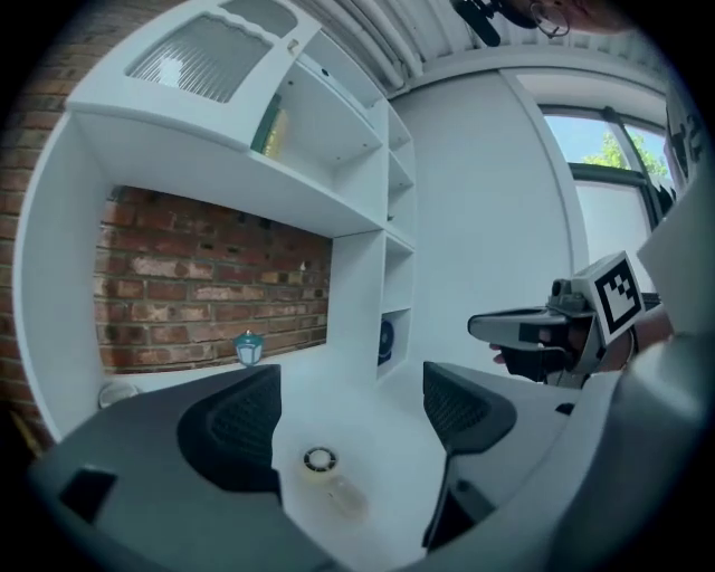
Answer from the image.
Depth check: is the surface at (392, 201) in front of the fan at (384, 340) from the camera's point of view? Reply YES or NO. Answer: NO
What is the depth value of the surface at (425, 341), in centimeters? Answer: Maybe 77.8 centimeters.
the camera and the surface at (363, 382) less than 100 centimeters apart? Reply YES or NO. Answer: YES
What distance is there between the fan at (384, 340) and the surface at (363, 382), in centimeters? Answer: Close to 19.2 centimeters.
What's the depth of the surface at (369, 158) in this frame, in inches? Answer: About 22.0 inches.
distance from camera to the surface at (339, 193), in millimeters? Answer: It's about 641 millimeters away.
